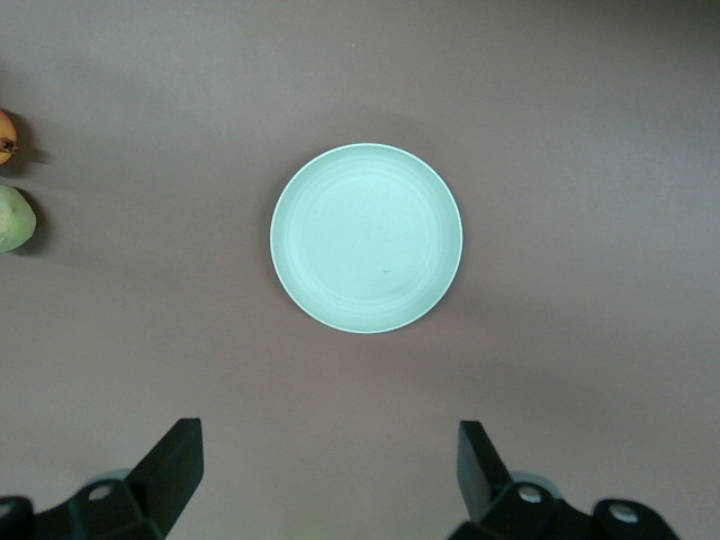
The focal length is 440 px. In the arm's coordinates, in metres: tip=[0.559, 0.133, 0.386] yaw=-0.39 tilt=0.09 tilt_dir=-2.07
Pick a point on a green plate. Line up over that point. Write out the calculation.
Green plate: pixel (365, 239)
Spot straight below the gripper: (353, 258)
Error right in the image ≈ 0.014 m
Error up in the image ≈ 0.025 m
Image right, in the arm's axes = (cos(yaw), sin(yaw)) = (cos(-0.39), sin(-0.39)) = (0.925, -0.380)
Image up, in the arm's axes = (-sin(yaw), cos(yaw)) = (0.380, 0.925)
Move = error right * image right + error up * image up = 0.014 * (0.925, -0.380) + 0.025 * (0.380, 0.925) = (0.022, 0.018) m
Target = tip + move = (0.559, 0.133) + (0.022, 0.018) = (0.581, 0.151) m
Distance to move = sqrt(0.022^2 + 0.018^2) = 0.028 m
Already lined up (within 0.02 m)? 0.028 >= 0.02, so no
